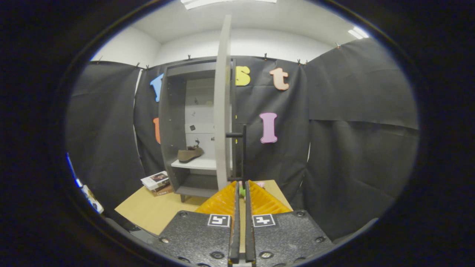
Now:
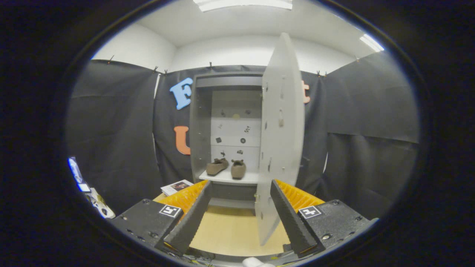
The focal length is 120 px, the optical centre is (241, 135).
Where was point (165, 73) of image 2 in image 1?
[147, 68]
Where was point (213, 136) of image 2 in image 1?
[187, 124]
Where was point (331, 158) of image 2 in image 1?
[314, 146]
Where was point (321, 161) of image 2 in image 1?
[304, 150]
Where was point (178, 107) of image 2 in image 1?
[157, 99]
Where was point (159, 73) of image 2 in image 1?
[140, 69]
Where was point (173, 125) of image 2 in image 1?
[152, 117]
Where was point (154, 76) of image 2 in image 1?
[136, 72]
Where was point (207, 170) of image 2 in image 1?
[179, 156]
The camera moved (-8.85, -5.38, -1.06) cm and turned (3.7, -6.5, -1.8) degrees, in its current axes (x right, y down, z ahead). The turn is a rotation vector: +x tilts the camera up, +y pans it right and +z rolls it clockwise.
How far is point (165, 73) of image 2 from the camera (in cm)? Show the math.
Same point in image 1: (147, 68)
Lens distortion: too large to triangulate
Depth by eye ≈ 104.0 cm
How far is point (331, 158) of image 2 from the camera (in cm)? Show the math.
Same point in image 1: (314, 146)
Lens distortion: too large to triangulate
Depth by eye ≈ 86.5 cm
